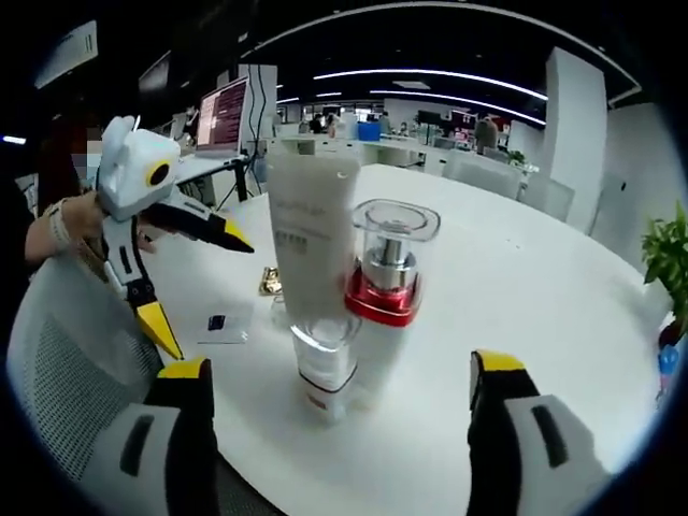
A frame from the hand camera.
Tell me: the spot at 329,427 or the pump bottle @ 389,282, which is nearer the camera? Use a full sentence.
=> Comparing the spot at 329,427 with the pump bottle @ 389,282, the nearer to the camera is the pump bottle @ 389,282.
What's the camera's distance to the spot at 286,281 (cm)? A rough figure will do. Use a full sentence.
=> The distance between the lens and the spot at 286,281 is 14 cm.
How far off is the pump bottle @ 389,282 from the spot at 359,129 (cm)? A rough figure will do. Use a full sentence.
=> distance from the spot at 359,129 to the pump bottle @ 389,282 is roughly 304 cm
Distance from camera to the spot at 455,81: does it exceed 620 cm?
=> No
What depth would a depth sensor at the camera report for the spot at 209,342 (cm)? A rough figure will do. Use a full sentence.
=> The z-distance from the camera to the spot at 209,342 is 21 cm.
